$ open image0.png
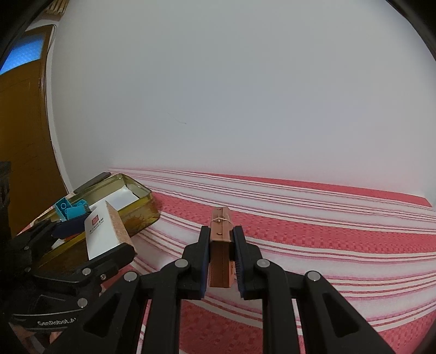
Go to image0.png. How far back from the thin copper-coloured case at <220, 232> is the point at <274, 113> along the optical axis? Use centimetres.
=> About 20.1 cm
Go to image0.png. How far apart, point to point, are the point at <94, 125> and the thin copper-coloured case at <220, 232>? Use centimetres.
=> About 81.6 cm
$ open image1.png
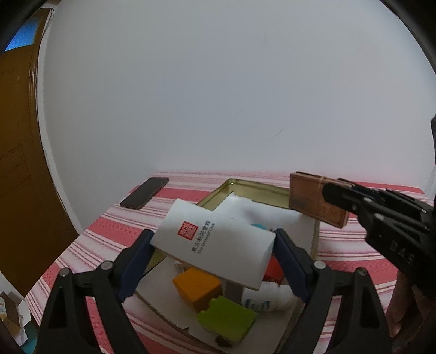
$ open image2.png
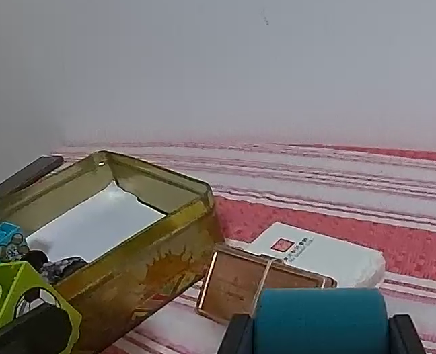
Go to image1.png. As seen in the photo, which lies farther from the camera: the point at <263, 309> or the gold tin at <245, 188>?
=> The gold tin at <245, 188>
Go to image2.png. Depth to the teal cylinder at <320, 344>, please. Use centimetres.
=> About 10.1 cm
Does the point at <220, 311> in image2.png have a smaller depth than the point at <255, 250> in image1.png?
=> No
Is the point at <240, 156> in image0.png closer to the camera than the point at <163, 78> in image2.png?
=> Yes
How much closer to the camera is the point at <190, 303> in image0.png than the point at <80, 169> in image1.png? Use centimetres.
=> 61.9 cm
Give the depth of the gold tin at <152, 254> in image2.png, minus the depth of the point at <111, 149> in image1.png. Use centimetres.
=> -37.6 cm
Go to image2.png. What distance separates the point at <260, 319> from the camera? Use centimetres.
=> About 10.9 cm
